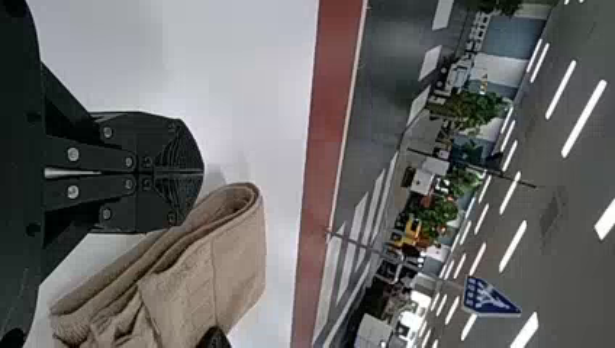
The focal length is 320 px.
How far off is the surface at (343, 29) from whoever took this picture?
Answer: Looks like 2.48 meters.
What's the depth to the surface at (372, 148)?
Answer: Maybe 4.49 meters.
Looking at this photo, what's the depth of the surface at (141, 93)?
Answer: The surface at (141, 93) sits about 0.24 meters away.
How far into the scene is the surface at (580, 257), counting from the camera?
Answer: It's 3.58 meters away.
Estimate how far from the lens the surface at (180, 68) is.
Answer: It's about 0.26 meters away.
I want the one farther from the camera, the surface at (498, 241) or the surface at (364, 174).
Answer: The surface at (498, 241) lies farther out.
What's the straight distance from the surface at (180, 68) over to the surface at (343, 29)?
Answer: The distance is about 2.48 meters.
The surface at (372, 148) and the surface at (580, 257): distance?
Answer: That's roughly 2.75 meters.
